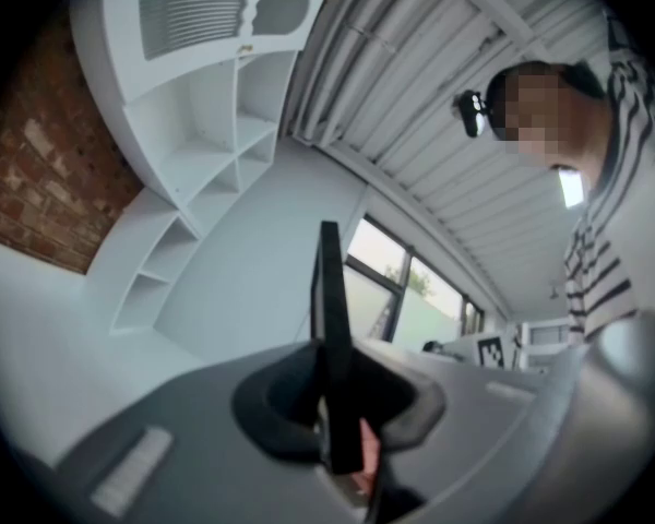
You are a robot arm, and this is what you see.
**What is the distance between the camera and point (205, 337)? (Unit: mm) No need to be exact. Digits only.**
846

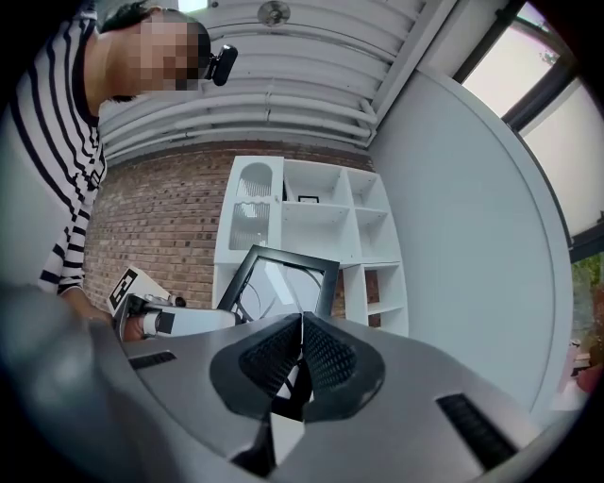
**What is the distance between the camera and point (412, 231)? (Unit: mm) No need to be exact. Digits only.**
932

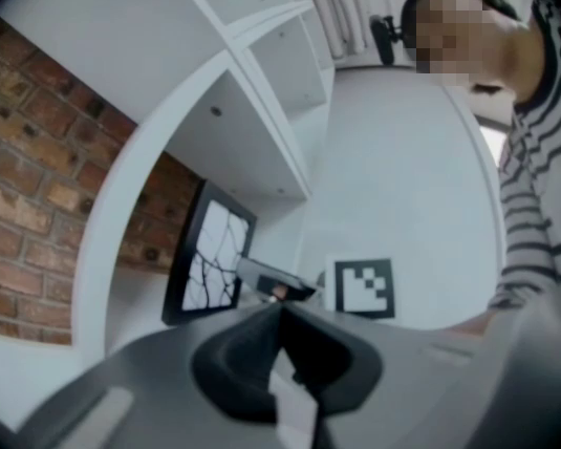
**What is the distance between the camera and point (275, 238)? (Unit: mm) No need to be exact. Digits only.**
321

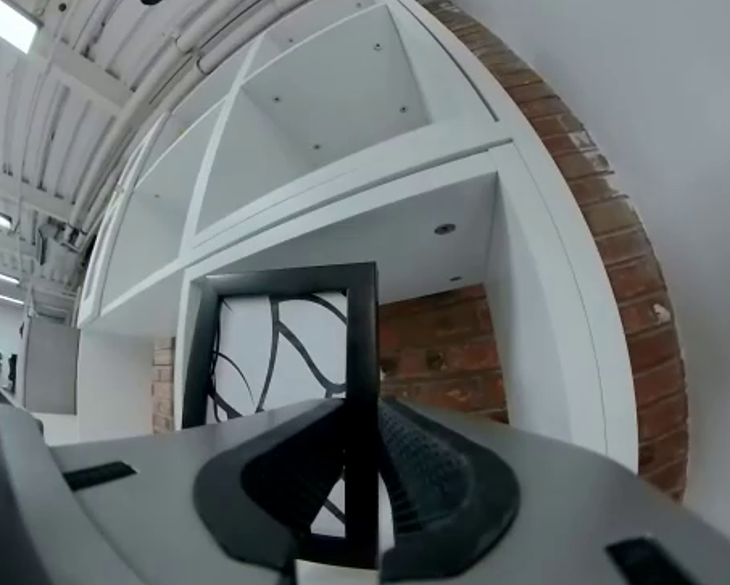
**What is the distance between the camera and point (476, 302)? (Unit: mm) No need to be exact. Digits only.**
363

